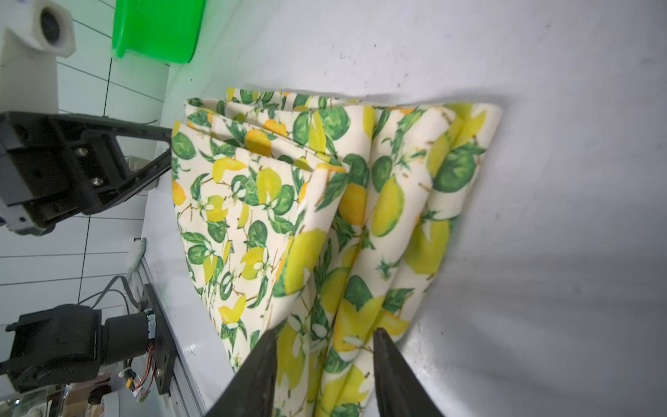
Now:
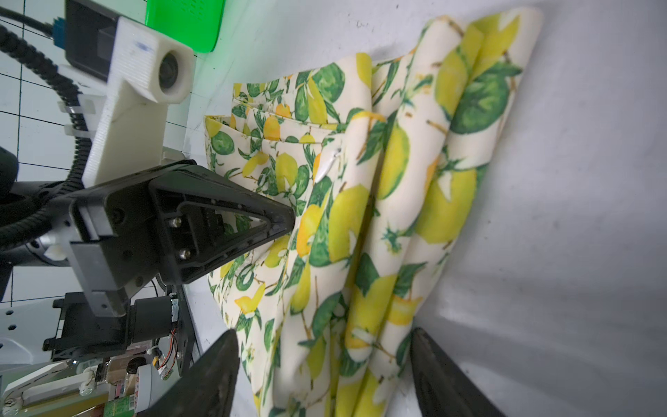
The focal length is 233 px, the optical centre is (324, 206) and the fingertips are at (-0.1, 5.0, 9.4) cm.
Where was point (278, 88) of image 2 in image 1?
[272, 100]
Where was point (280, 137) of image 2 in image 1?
[271, 153]
